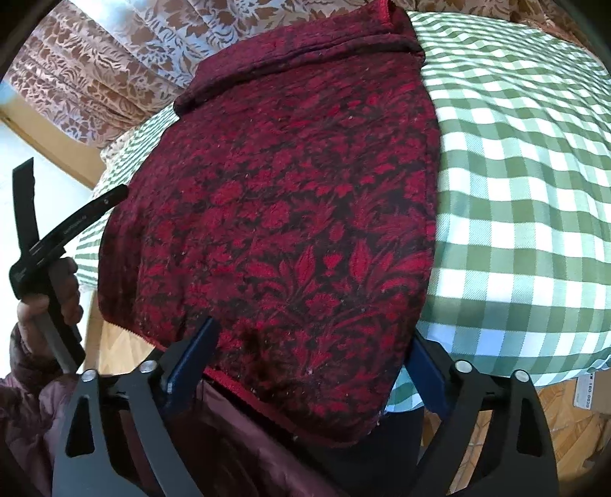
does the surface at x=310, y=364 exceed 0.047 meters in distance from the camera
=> Yes.
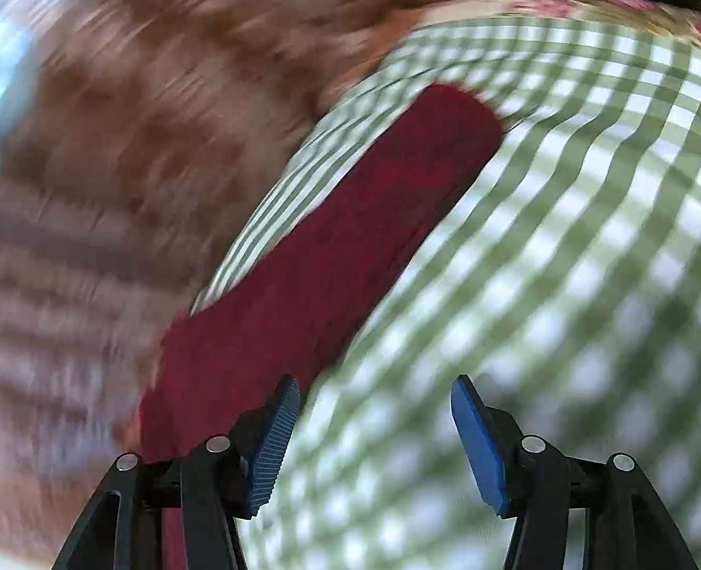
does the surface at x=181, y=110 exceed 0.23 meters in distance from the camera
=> Yes.
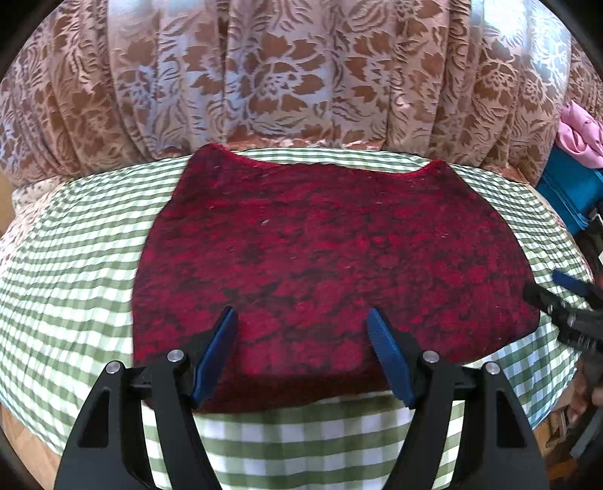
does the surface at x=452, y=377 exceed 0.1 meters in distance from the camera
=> No.
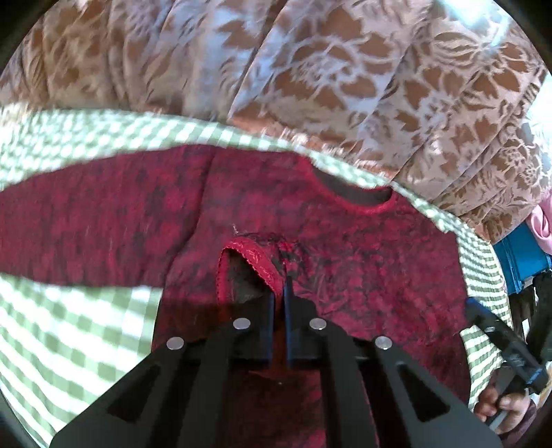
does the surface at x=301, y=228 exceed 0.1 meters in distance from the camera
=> Yes.
